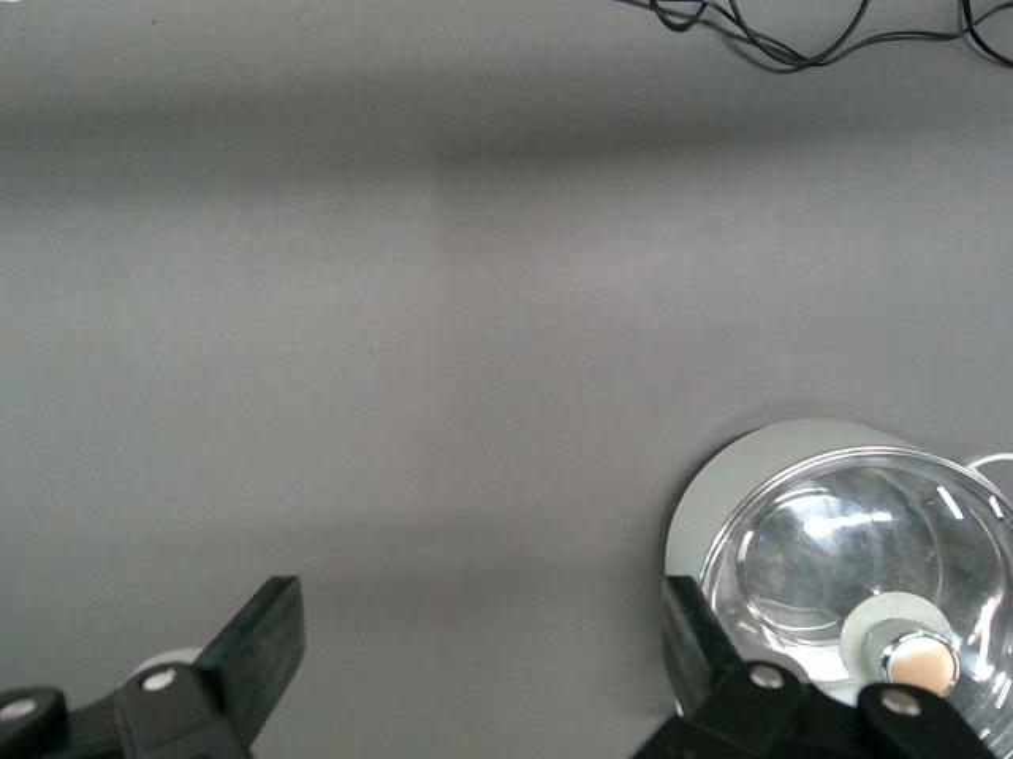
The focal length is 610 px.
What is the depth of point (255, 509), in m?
0.589
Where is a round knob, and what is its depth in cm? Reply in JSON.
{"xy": [909, 655], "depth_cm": 35.6}
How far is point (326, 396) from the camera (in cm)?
57.7
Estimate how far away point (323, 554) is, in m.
0.587
